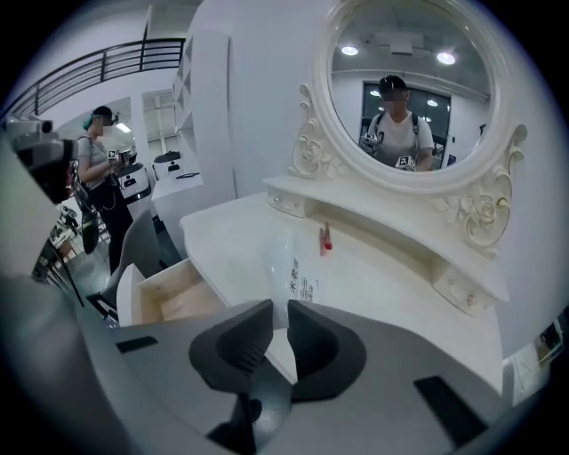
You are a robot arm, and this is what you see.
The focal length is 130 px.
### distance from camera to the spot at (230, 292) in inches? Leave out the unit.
8.0

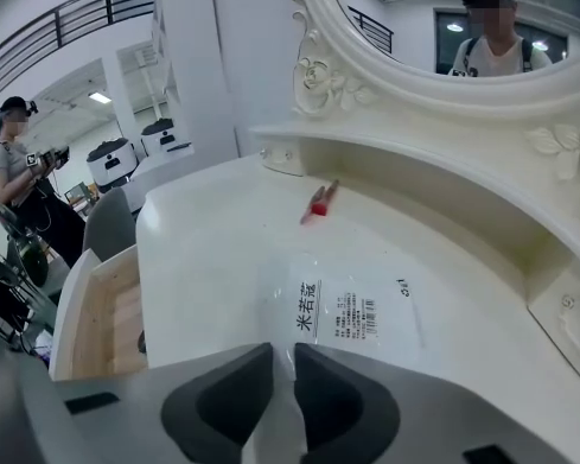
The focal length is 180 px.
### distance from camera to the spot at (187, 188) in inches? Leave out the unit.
15.1

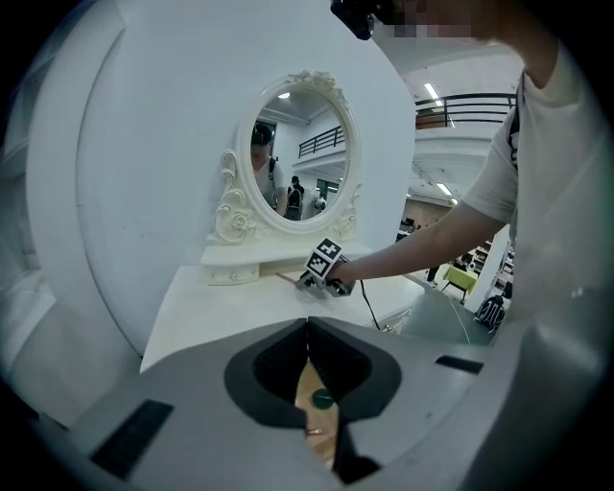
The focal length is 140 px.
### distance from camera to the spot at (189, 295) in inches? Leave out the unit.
13.8

